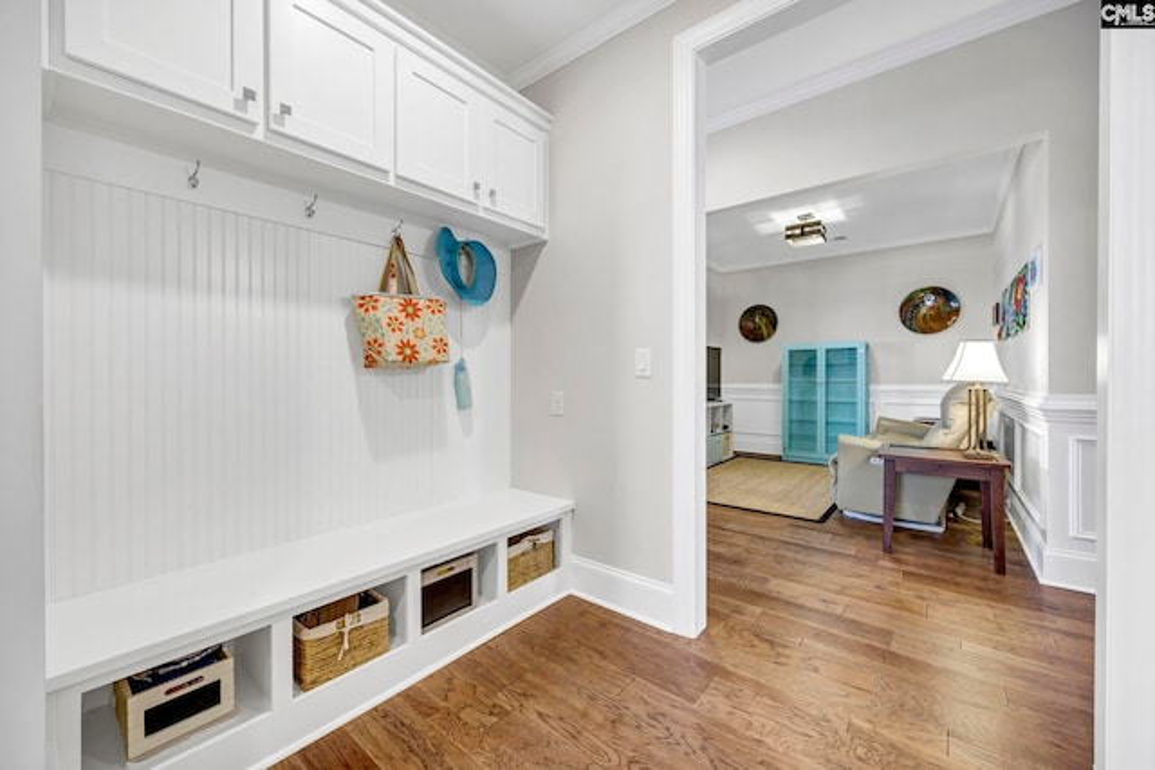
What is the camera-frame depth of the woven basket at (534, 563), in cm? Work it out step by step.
Edge pixels: (552, 529), (508, 590)
Real size across the view ≈ 35.0 cm
Apparent size = √((552 − 508)² + (590 − 529)²) = 75 px
Focal length ≈ 480 px
Depth = focal length × real size / apparent size = 480 × 35.0 / 75 = 224.0 cm
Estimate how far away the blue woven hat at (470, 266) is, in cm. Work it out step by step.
Edge pixels: (441, 227), (485, 303)
Real size across the view ≈ 42.1 cm
Apparent size = √((485 − 441)² + (303 − 227)²) = 88 px
Depth = focal length × real size / apparent size = 480 × 42.1 / 88 = 229.6 cm
